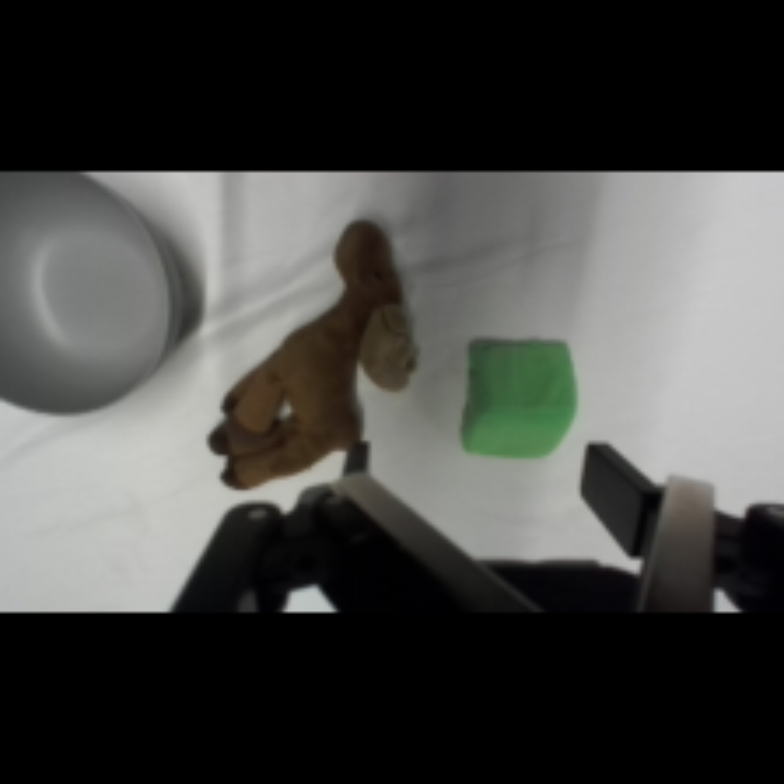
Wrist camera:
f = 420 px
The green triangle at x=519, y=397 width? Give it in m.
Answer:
About 0.080m, judging by the image.
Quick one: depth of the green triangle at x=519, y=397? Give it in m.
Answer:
Maybe 0.318m.
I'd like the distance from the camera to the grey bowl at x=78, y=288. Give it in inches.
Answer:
13.4in from the camera.
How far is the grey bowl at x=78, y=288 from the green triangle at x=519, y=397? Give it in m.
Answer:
It comes to 0.359m.
